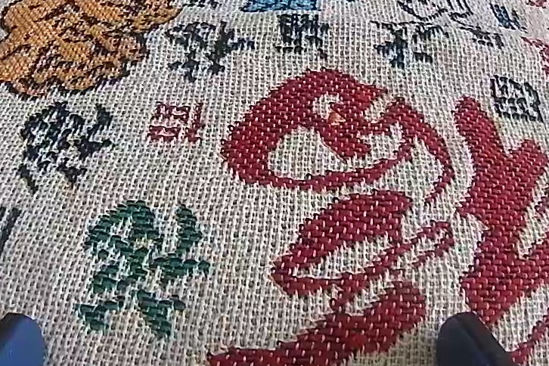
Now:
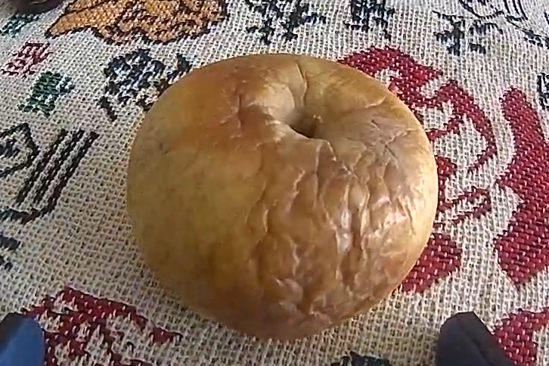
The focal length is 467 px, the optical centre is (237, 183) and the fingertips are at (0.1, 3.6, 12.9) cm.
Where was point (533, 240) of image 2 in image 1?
[502, 270]
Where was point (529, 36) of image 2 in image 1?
[477, 35]
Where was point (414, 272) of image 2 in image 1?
[376, 330]
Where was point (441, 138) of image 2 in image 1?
[393, 169]
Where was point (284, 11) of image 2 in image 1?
[208, 40]
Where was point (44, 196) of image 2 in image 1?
out of view
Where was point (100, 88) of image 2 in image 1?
[18, 154]
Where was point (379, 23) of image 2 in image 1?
[313, 41]
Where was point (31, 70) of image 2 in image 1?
out of view
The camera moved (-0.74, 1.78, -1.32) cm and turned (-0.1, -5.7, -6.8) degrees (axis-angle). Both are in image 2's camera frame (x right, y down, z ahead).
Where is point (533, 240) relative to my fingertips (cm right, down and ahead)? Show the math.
Same point in image 1: (502, 270)
Lens distortion: too large to triangulate
Depth by eye ≈ 12.6 cm
Right of the camera ≈ 9.4 cm
Down from the camera ≈ 1.8 cm
Offset = (right, down, depth) − fingertips = (9.4, 1.8, 12.6) − (0.1, 3.6, 12.9) = (9.3, -1.8, -0.3) cm
Between the fingers? no
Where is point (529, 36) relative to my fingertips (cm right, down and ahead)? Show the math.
Same point in image 1: (477, 35)
Lens distortion: too large to triangulate
Depth by eye ≈ 17.5 cm
Right of the camera ≈ 13.4 cm
Down from the camera ≈ -6.7 cm
Offset = (right, down, depth) − fingertips = (13.4, -6.7, 17.5) − (0.1, 3.6, 12.9) = (13.3, -10.3, 4.6) cm
Between the fingers? no
